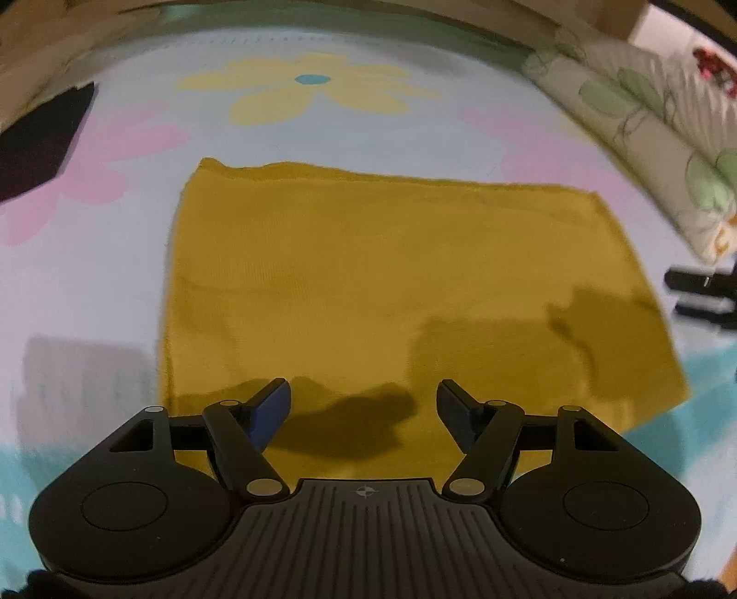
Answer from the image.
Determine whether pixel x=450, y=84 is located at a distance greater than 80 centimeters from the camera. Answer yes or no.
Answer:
No.
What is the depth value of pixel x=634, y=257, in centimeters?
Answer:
Approx. 26.8 centimeters.
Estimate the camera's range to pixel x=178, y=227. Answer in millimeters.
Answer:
Approx. 190 millimeters.
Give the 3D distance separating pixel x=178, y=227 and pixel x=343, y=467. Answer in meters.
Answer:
Approx. 0.170 meters.
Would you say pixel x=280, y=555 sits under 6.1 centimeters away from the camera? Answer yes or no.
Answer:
Yes.
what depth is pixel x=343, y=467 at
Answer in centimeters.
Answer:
Approx. 14.0 centimeters.
